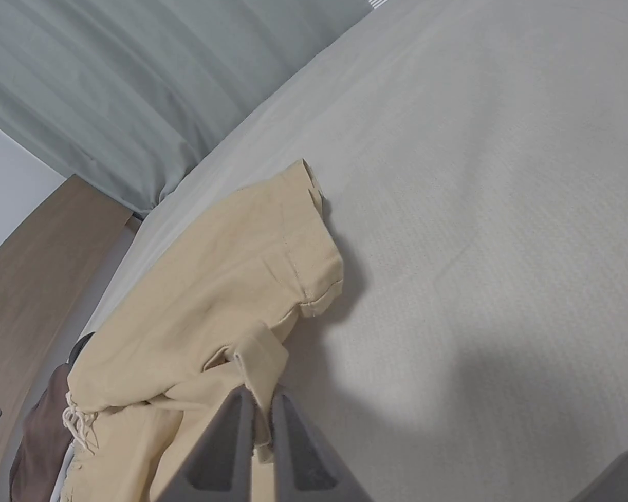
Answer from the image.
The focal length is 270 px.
Input: Estimate how far from the lens the spot at (326,76) is. Give it in centimeters. Digits only.
Output: 50.7
Input: If you measured from the camera, how much farther would the spot at (152,193) be than the spot at (59,334), in centimeters? Digits only.
Output: 48.0
Input: what is distance of the spot at (100,241) to the camera
Give it in centimeters. Digits only.
Output: 98.3
Input: Estimate the true distance between the spot at (192,141) and the spot at (326,76). Give it in centimeters. Digits only.
Output: 76.7
Input: If I'm looking through this camera, how far away is the spot at (192,141), in centimeters? Digits only.
Output: 102.6
Input: What's the z-distance of the spot at (99,148) from the camera, in centimeters? Digits only.
Output: 95.7
